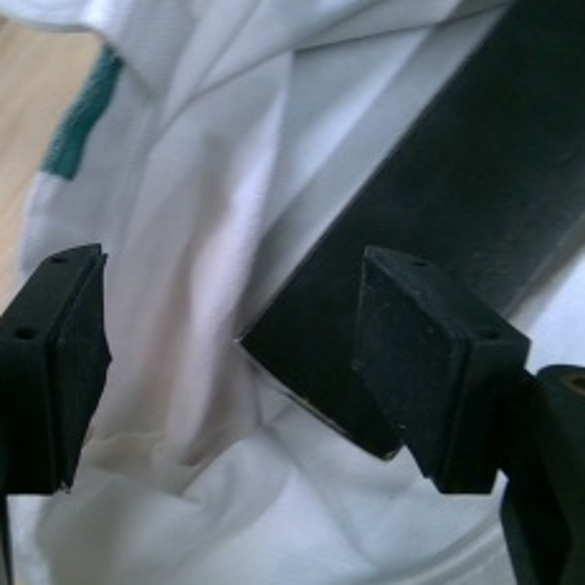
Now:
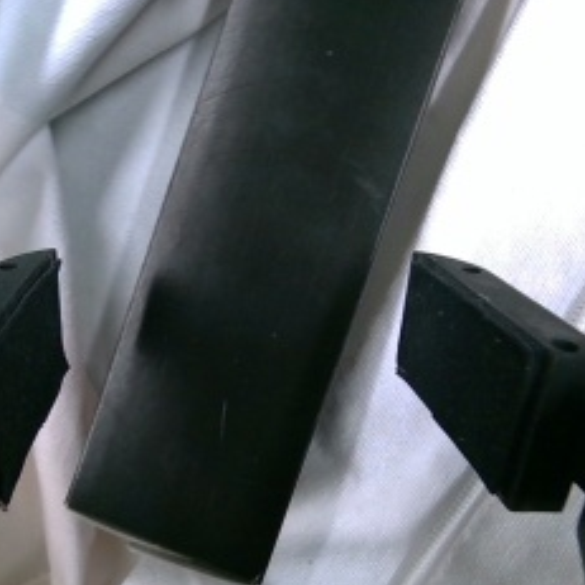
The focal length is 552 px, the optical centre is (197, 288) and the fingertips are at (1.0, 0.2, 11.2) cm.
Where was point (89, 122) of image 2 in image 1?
[317, 67]
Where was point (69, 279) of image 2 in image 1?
[266, 185]
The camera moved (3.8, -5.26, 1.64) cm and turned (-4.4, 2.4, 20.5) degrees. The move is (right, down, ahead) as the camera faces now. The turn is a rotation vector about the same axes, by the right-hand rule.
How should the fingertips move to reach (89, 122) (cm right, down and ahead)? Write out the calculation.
In image 1: (317, 67)
Lens distortion: small
With the camera's turn undone = (317, 67) rotated by (4.4, -2.4, -20.5) degrees = (202, -7)
Parallax in y = -7 - 122 = -129 px
Pixels from centre = -7 - 288 = -295 px
Depth = (focal length × move down - pixels from centre × move ahead) / parallax = (552 × (-5.26) - (-295) × 1.64) / (-129) = (-2903.52 - (-483.8)) / (-129) = -2419.72 / (-129) = 18.8 cm
Right of the camera = (x - centre x) × depth / focal length = (89 - 197) × 18.8 / 552 = -3.7 cm
Down from the camera = (y - centre y) × depth / focal length = (122 - 288) × 18.8 / 552 = -5.7 cm
From the fingertips = (right, down, depth) - fingertips = (-3.7, -5.7, 18.8) - (1.0, 0.2, 11.2) = (-4.7, -5.9, 7.6) cm
Between the fingers? no
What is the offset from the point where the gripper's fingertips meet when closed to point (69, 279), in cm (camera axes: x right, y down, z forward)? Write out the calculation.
In image 1: (266, 185)
Lens distortion: small
With the camera's turn undone = (266, 185) rotated by (4.4, -2.4, -20.5) degrees = (196, 128)
Parallax in y = 128 - 279 = -151 px
Pixels from centre = 128 - 288 = -160 px
Depth = (focal length × move down - pixels from centre × move ahead) / parallax = (552 × (-5.26) - (-160) × 1.64) / (-151) = (-2903.52 - (-262.4)) / (-151) = -2641.12 / (-151) = 17.5 cm
Right of the camera = (x - centre x) × depth / focal length = (69 - 197) × 17.5 / 552 = -4.1 cm
Down from the camera = (y - centre y) × depth / focal length = (279 - 288) × 17.5 / 552 = -0.3 cm
From the fingertips = (right, down, depth) - fingertips = (-4.1, -0.3, 17.5) - (1.0, 0.2, 11.2) = (-5.1, -0.5, 6.3) cm
Between the fingers? no
